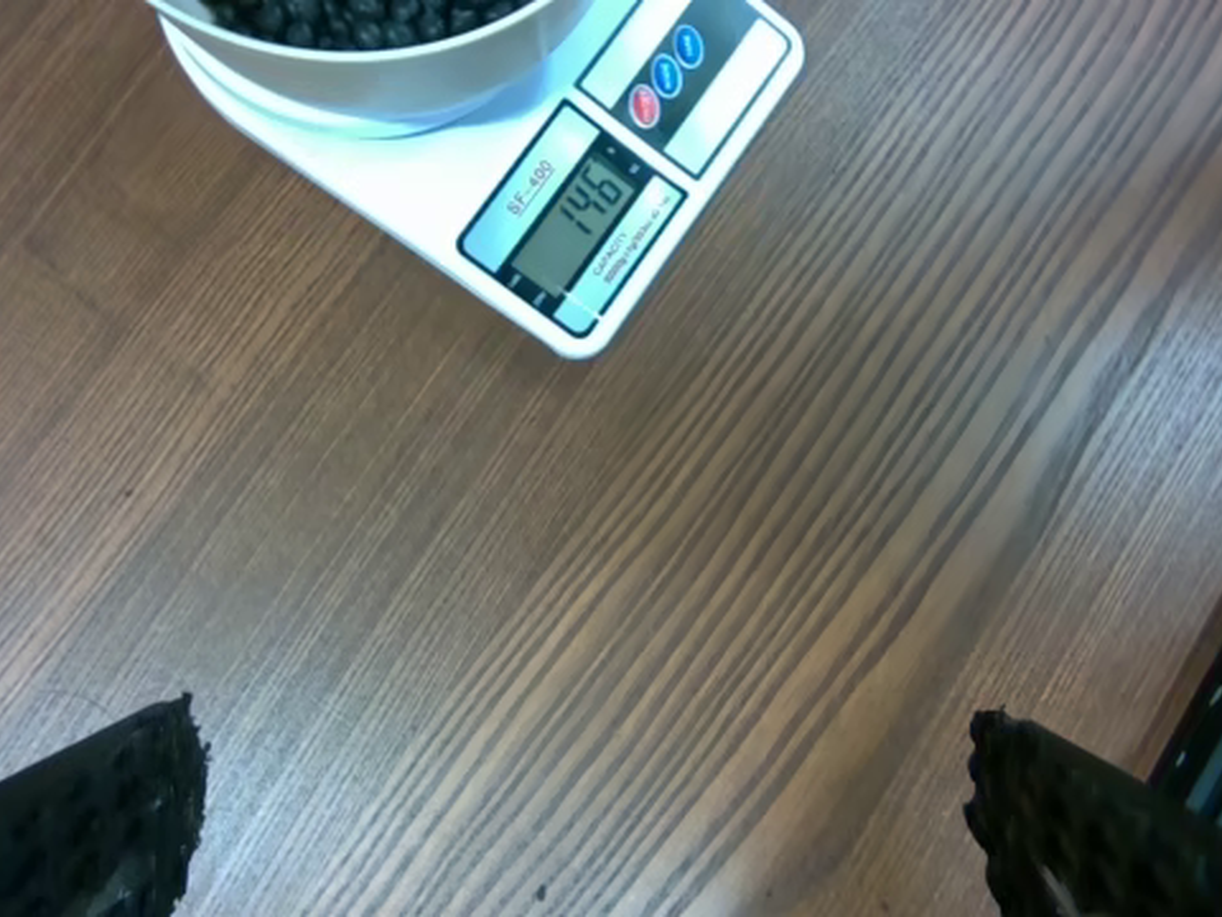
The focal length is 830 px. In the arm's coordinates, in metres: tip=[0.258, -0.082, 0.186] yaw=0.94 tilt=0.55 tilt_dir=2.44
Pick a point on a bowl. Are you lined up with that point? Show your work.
Bowl: at (436, 77)
Where the gripper would land: (578, 610)
Gap right in the image ≈ -0.040 m
Gap up in the image ≈ 0.141 m
Image right, in the arm's axes = (cos(yaw), sin(yaw)) = (cos(0.94), sin(0.94)) = (0.590, 0.808)
Image up, in the arm's axes = (-sin(yaw), cos(yaw)) = (-0.808, 0.590)
Move = gap right × image right + gap up × image up = -0.040 × (0.590, 0.808) + 0.141 × (-0.808, 0.590) = (-0.138, 0.051) m
Goal = tip + move = (0.258, -0.082) + (-0.138, 0.051) = (0.120, -0.031) m
Length of the move = √((-0.138)² + 0.051²) = 0.147 m
Lined up (within 0.02 m)? 0.147 ≥ 0.02, so no
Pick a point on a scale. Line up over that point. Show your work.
Scale: at (543, 194)
Where the gripper would land: (578, 610)
Gap right in the image ≈ -0.014 m
Gap up in the image ≈ 0.142 m
Image right, in the arm's axes = (cos(yaw), sin(yaw)) = (cos(0.94), sin(0.94)) = (0.590, 0.808)
Image up, in the arm's axes = (-sin(yaw), cos(yaw)) = (-0.808, 0.590)
Move = gap right × image right + gap up × image up = -0.014 × (0.590, 0.808) + 0.142 × (-0.808, 0.590) = (-0.123, 0.072) m
Goal = tip + move = (0.258, -0.082) + (-0.123, 0.072) = (0.135, -0.010) m
Length of the move = √((-0.123)² + 0.072²) = 0.143 m
Lined up to begin with (within 0.02 m)? 0.143 ≥ 0.02, so no
